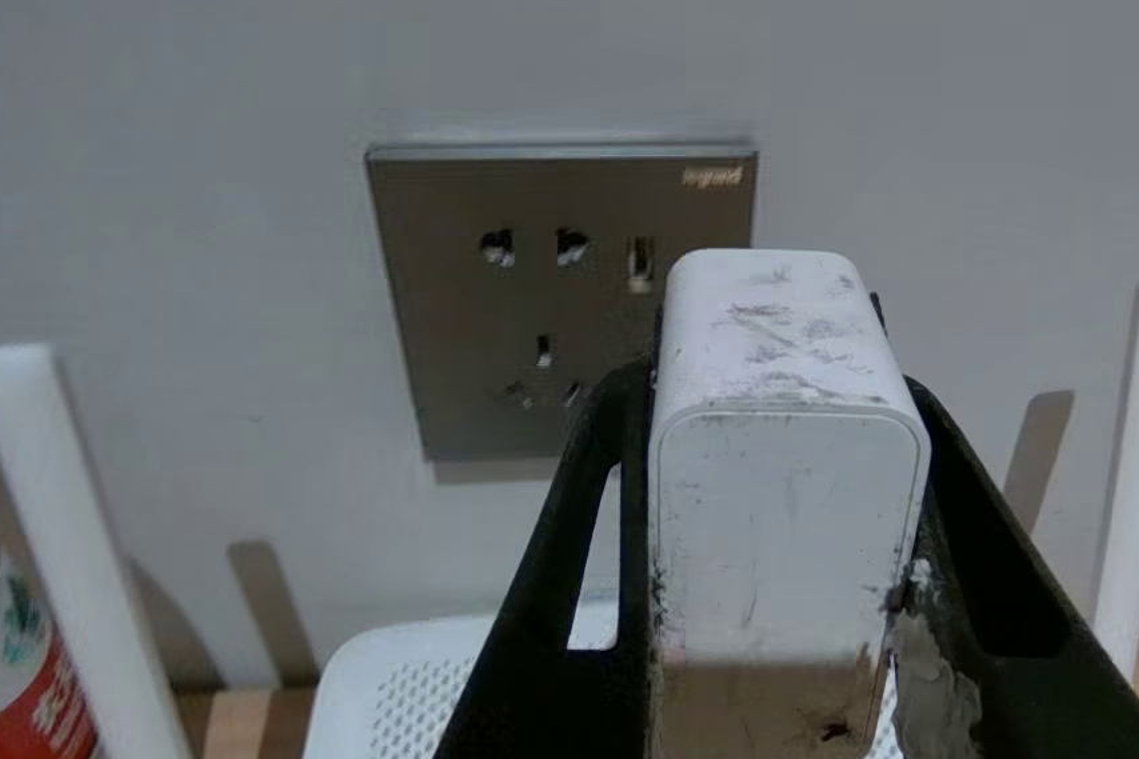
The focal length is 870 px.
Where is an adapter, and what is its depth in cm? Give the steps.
Location: (783, 498)
Endpoints: (648, 515), (917, 532)
Size in pixels = √((917 - 648)² + (532 - 515)²) = 270 px
Physical size ≈ 2.9 cm
Depth = focal length · physical size / size in pixels = 870 · 2.9 / 270 = 9.3 cm
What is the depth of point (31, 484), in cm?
16.2
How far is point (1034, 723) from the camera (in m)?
0.071
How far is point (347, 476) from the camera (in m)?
0.256
